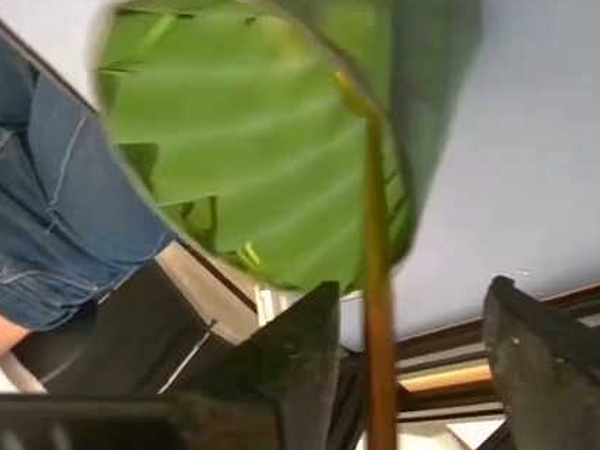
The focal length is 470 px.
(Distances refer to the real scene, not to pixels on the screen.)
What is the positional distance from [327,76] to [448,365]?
19.8 centimetres

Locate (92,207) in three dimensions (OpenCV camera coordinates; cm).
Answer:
(-22.8, -2.0, 55.1)

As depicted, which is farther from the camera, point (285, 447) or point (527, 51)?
point (527, 51)

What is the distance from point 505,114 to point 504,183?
3.5cm

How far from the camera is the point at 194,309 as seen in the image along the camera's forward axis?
7.532 feet

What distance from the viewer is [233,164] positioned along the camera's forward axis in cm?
15.5

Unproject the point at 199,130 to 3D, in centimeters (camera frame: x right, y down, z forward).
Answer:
(-3.0, -2.9, 14.8)

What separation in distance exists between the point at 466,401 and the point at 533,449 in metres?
0.25

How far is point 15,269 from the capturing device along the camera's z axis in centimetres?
56.8

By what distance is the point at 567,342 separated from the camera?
67 mm

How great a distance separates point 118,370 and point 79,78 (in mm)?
2008

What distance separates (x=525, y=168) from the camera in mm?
190

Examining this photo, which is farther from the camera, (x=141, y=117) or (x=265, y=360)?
(x=141, y=117)

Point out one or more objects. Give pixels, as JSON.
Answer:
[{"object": "slim gold spoon", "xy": [374, 230]}]

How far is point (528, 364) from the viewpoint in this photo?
7.6cm

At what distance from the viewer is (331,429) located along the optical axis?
1.070 ft

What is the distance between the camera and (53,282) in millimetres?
601

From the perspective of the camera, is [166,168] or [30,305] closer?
[166,168]
